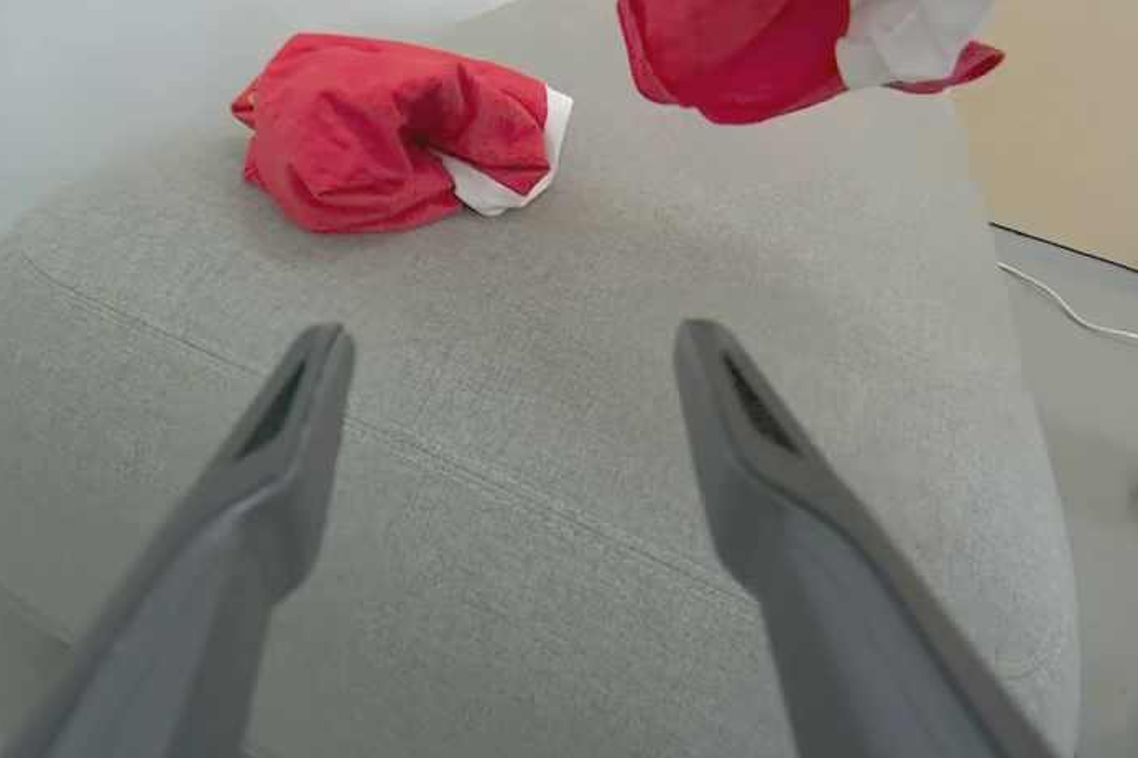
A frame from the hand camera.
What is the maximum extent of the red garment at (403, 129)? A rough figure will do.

approximately 15 cm

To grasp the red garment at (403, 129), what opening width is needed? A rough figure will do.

approximately 9 cm

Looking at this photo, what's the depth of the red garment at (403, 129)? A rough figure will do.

approximately 38 cm

